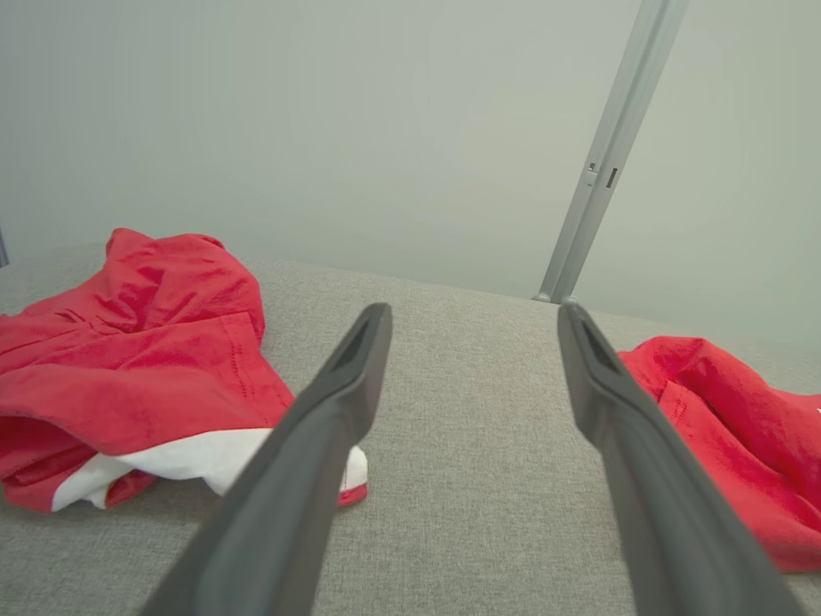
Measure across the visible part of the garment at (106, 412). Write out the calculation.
Physical size ~ 18.0 cm
Endpoints: (34, 509), (227, 252)
Apparent size = sqrt((227 - 34)**2 + (509 - 252)**2) = 321 px
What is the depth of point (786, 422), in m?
0.276
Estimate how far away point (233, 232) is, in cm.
71.1
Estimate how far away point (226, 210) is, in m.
0.693
